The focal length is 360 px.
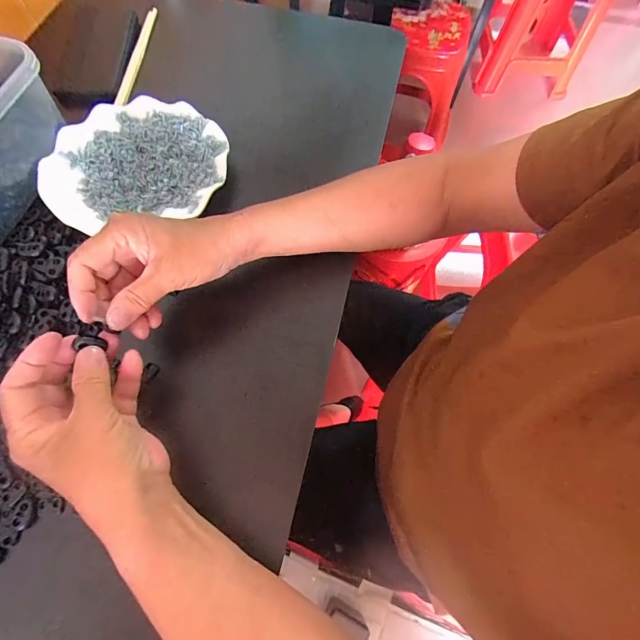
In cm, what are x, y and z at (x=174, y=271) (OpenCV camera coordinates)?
(-10.8, -3.6, 26.5)

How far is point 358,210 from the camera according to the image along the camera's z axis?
0.317 m

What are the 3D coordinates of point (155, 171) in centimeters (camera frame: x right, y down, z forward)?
(-17.4, -15.8, 37.9)

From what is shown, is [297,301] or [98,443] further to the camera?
[297,301]

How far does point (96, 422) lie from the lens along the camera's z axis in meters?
0.223

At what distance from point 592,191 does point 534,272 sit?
64mm

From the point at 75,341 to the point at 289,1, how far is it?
63.1 centimetres

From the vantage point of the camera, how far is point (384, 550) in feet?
1.496

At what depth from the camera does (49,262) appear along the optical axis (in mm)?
327

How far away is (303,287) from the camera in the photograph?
0.490 metres

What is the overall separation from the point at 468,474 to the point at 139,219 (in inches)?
11.51

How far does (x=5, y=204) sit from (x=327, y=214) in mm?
325

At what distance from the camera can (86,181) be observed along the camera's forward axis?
1.232 ft

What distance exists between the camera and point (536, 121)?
1740 mm

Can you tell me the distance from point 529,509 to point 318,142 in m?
0.728

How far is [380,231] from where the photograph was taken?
0.331 metres

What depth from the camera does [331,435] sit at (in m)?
0.553

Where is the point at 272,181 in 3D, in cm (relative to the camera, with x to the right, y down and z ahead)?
(-11.3, -32.9, 84.6)

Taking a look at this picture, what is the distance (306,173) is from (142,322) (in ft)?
2.141

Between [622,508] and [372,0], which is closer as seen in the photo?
[622,508]

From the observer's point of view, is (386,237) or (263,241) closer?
(263,241)

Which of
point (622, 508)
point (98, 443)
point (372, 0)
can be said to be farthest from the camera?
point (372, 0)

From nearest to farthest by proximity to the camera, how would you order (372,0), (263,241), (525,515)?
(525,515), (263,241), (372,0)
